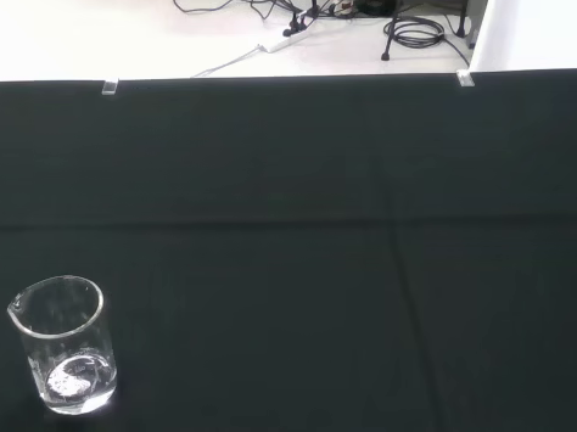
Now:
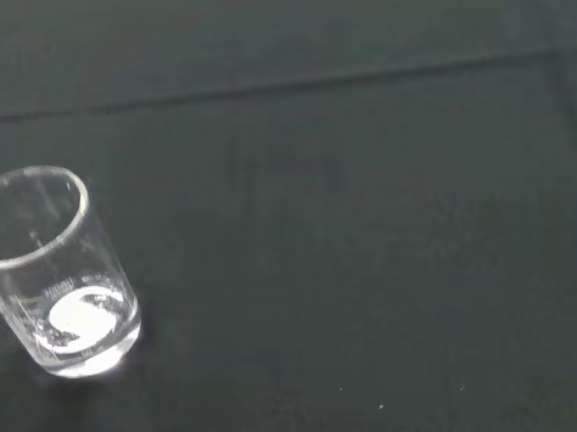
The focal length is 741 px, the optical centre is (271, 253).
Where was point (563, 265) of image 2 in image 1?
[383, 360]
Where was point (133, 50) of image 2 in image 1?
[102, 185]
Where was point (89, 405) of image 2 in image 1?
out of view
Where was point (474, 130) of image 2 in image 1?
[337, 269]
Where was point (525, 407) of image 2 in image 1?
out of view
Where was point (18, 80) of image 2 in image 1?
[13, 200]
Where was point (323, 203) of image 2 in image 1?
[239, 310]
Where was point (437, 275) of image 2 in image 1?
[309, 361]
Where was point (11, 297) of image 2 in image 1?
[47, 358]
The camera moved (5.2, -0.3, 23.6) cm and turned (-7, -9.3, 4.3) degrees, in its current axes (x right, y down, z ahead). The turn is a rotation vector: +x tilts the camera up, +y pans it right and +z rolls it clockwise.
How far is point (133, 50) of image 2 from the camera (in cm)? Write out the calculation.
Match in image 1: (102, 185)
Lens distortion: small
Without the rotation = (102, 185) rotated by (7, 9.3, -4.3) degrees = (215, 103)
Shift in x = 215 − 133 = 82 px
Pixels from centre = 215 − 271 = -56 px
Depth = (focal length × move right − pixels from centre × move ahead) ÷ shift = (741 × 5.2 − (-56) × 23.6) ÷ 82 = (3853.2 − (-1321.6)) ÷ 82 = 5174.8 ÷ 82 = 63.1 cm
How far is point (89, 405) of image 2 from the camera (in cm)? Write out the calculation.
Match in image 1: out of view, so can't triangulate
Depth by eye ≈ 38.9 cm
